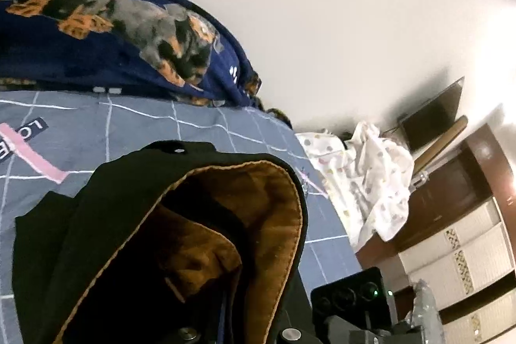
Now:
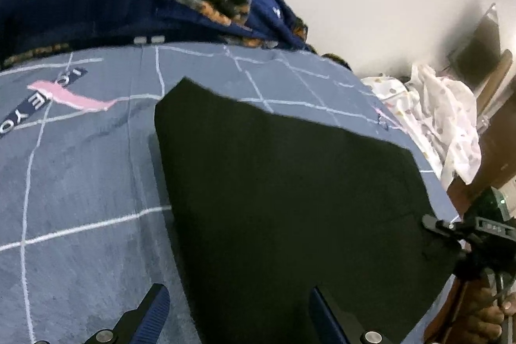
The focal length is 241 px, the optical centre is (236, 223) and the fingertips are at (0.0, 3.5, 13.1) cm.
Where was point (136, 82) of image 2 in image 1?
[86, 150]
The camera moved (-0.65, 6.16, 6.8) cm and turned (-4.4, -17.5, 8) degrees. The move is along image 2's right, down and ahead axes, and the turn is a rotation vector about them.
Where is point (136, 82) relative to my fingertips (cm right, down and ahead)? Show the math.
Match in image 1: (86, 150)
Lens distortion: too large to triangulate
Depth ≈ 20.7 cm
Right of the camera ≈ -10.6 cm
Down from the camera ≈ -14.9 cm
Offset = (right, down, depth) − fingertips = (-10.6, -14.9, 20.7) − (0.0, 3.5, 13.1) = (-10.6, -18.4, 7.6) cm
Would the fingertips close on that exact spot? no
